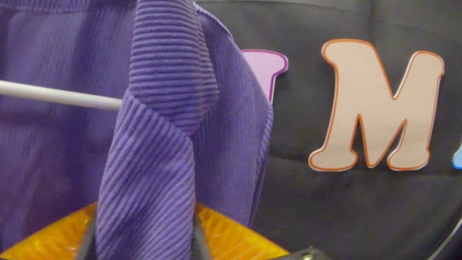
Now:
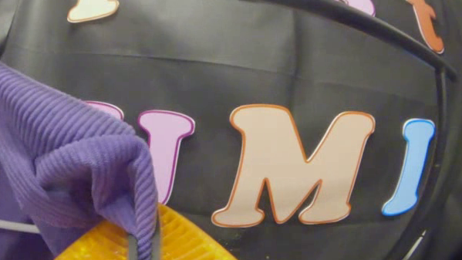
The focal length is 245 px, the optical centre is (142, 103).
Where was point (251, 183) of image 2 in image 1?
[346, 120]
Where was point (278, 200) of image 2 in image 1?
[369, 140]
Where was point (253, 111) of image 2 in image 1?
[342, 45]
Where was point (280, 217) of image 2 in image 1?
[371, 161]
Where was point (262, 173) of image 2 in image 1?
[356, 109]
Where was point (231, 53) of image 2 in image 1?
out of view
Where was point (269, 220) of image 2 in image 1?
[361, 163]
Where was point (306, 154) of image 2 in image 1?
[392, 91]
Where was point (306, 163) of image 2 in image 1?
[393, 101]
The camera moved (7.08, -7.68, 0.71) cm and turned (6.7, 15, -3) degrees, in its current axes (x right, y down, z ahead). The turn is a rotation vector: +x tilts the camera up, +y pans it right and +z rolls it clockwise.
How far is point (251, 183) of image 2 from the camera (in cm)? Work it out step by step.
Same point in image 1: (346, 120)
Lens distortion: too large to triangulate
Estimated depth ≈ 43.3 cm
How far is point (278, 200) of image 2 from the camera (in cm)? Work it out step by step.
Same point in image 1: (369, 140)
Lens distortion: too large to triangulate
Estimated depth ≈ 41.5 cm
